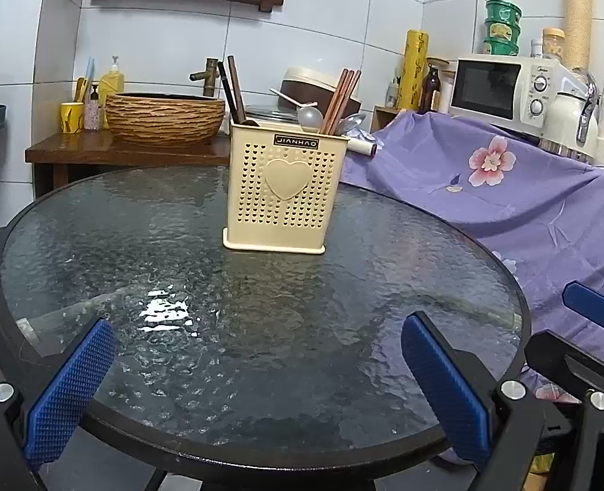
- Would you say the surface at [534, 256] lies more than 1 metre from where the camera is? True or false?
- false
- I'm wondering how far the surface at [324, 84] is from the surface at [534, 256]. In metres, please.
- 0.885 metres
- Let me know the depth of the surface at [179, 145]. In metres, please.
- 0.959 metres
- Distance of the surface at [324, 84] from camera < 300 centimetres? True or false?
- true
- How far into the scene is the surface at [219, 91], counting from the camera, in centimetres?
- 128.3 centimetres
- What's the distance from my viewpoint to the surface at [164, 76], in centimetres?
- 118.0 centimetres
